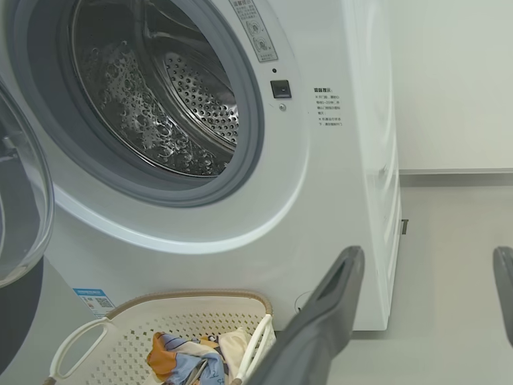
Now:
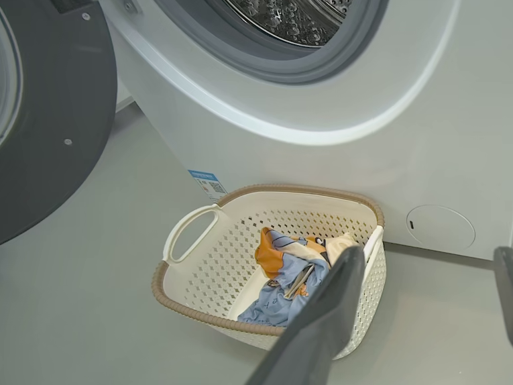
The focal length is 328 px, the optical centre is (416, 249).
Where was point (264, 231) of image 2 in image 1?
[156, 335]
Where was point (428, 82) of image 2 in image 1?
[294, 203]
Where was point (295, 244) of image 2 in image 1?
[188, 343]
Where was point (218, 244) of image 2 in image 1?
[107, 355]
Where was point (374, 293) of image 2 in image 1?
hidden
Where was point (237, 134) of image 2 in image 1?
[129, 251]
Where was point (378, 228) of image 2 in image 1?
[267, 316]
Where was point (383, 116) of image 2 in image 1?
[263, 227]
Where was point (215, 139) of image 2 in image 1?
[107, 257]
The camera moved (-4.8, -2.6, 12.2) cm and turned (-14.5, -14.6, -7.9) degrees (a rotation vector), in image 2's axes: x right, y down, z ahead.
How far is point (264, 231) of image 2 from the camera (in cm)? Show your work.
Same point in image 1: (156, 335)
Lens distortion: too large to triangulate
Depth ≈ 48.6 cm
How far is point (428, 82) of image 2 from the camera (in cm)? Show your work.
Same point in image 1: (294, 203)
Lens distortion: small
With the camera's turn undone = (294, 203) rotated by (14.5, 14.6, 7.9) degrees = (391, 107)
Disparity in x = 391 - 428 = -37 px
Pixels from centre = 391 - 416 = -25 px
Depth = (focal length * move right - pixels from centre * move ahead) / disparity = (328 * (-4.8) - (-25) * 12.2) / (-37) = (-1574.4 - (-305)) / (-37) = -1269.4 / (-37) = 34.3 cm
